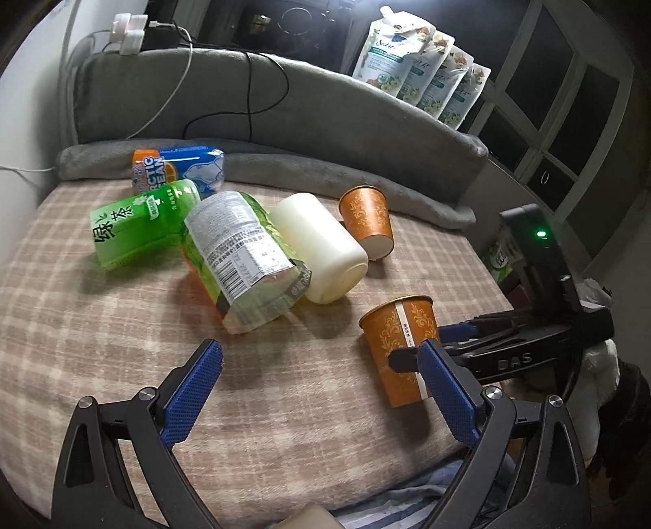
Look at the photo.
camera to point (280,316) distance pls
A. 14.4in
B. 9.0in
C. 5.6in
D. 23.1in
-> B
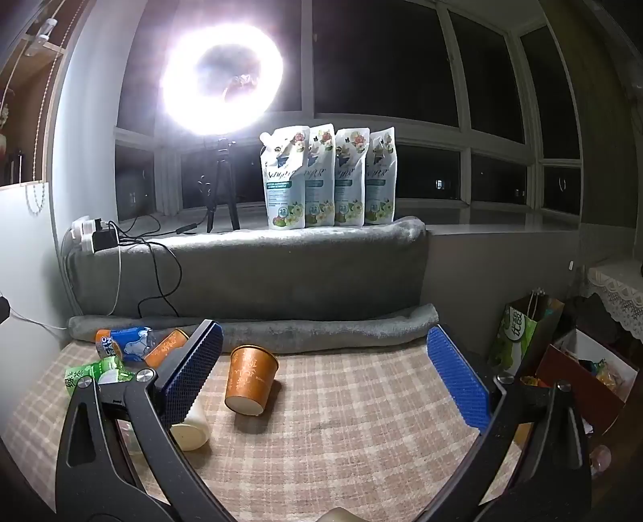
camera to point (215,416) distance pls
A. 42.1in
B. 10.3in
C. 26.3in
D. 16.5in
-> B
